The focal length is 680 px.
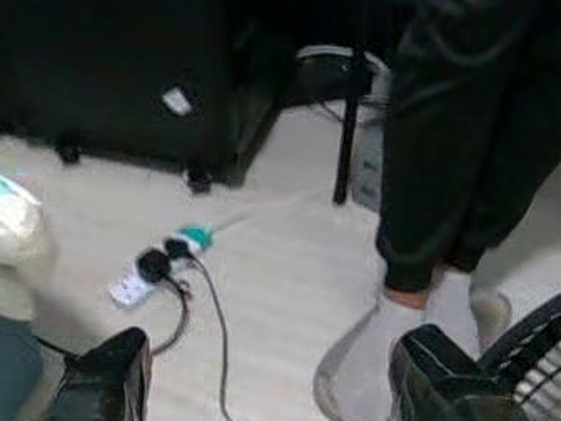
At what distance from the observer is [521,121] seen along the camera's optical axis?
0.801m

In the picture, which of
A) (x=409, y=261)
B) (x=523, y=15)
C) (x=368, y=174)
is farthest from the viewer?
(x=368, y=174)

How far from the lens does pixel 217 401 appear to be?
921 millimetres

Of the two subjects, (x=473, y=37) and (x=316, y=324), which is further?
(x=316, y=324)

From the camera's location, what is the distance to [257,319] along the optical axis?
3.343ft

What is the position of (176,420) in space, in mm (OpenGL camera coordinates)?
(-144, -289, -903)

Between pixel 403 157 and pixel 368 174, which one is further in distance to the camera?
pixel 368 174

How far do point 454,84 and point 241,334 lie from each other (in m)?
0.469

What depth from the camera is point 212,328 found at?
1012 mm

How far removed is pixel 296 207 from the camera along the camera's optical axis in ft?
3.903

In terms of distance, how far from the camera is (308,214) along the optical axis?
3.861 feet

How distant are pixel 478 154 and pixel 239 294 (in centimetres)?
42.5

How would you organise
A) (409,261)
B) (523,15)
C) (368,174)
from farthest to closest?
(368,174), (409,261), (523,15)

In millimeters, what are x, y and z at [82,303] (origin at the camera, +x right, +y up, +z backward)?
(-321, -150, -1061)

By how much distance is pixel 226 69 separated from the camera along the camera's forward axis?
3.418 ft

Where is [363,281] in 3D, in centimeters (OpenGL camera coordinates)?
(12.5, -11.1, -105.9)

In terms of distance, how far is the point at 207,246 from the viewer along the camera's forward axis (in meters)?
1.124

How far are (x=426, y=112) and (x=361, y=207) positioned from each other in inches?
15.91

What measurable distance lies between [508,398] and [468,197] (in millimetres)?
803

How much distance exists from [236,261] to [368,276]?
0.213 m

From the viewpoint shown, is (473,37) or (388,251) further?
(388,251)

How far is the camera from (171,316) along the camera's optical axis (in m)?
1.027

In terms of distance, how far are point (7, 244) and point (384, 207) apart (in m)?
0.486
